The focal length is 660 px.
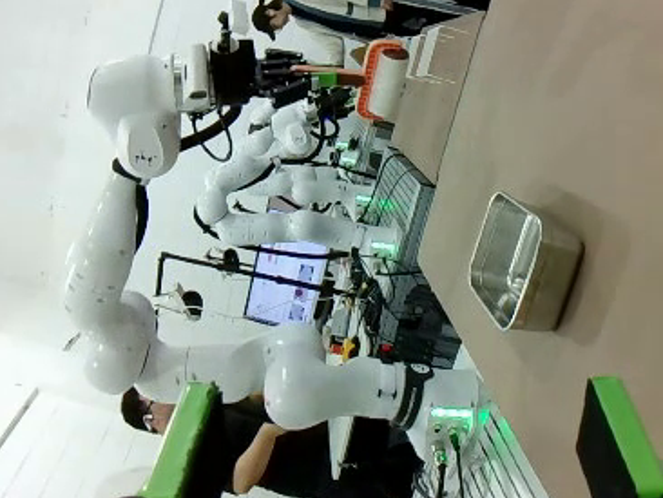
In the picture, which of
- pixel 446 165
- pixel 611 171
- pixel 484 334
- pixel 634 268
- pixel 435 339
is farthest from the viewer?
pixel 435 339

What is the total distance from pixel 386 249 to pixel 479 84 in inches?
46.70

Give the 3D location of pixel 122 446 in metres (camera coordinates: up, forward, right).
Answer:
(-1.130, 3.551, -1.224)

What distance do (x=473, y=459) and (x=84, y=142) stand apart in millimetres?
4017

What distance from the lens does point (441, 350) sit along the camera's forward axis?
7.610 ft

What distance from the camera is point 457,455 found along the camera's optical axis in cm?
114.8

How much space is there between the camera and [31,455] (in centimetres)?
325.7

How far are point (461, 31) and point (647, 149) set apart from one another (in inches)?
56.26

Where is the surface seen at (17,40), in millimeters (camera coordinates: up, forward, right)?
(1423, 4112, -2251)

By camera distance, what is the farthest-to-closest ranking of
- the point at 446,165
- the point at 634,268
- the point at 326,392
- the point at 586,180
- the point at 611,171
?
the point at 446,165
the point at 326,392
the point at 586,180
the point at 611,171
the point at 634,268

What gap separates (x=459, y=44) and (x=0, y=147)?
148.63 inches

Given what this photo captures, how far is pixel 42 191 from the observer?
4510 mm

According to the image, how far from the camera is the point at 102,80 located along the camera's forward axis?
0.856 meters

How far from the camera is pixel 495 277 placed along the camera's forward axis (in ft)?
2.648

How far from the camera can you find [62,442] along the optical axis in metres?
3.428

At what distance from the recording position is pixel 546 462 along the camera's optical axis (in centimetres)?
61.1

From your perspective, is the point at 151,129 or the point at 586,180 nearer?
the point at 586,180

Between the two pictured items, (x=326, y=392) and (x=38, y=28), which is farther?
(x=38, y=28)

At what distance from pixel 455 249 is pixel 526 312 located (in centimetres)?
44.8

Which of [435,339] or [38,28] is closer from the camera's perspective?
[435,339]

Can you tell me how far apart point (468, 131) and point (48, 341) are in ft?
12.840

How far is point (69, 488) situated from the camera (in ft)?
10.290

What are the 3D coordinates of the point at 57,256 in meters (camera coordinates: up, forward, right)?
(-0.066, 4.688, -2.085)
